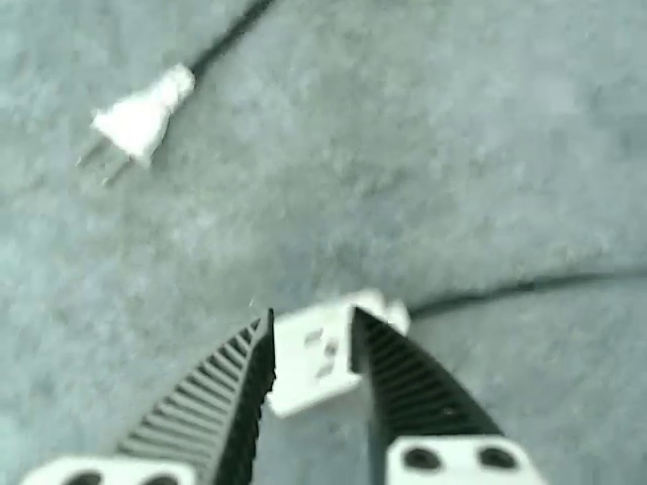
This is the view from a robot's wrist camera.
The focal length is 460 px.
Seen from the camera, which is farther off, the white socket block at <317, 363> or pixel <615, 298>?
[A] the white socket block at <317, 363>
[B] pixel <615, 298>
Answer: [B]
Pixel <624, 37>: how much farther than pixel <65, 384>?
[A] 7.5 cm
[B] 3.7 cm
[C] 15.0 cm
Answer: [B]
Along the viewing direction, how far away is pixel <469, 184>?
[A] 9.8 cm
[B] 5.0 cm
[C] 2.6 cm
[D] 19.1 cm
Answer: [D]
Camera distance of the loose two-prong plug at <136, 119>?
[A] 17.0 cm
[B] 10.2 cm
Answer: [A]
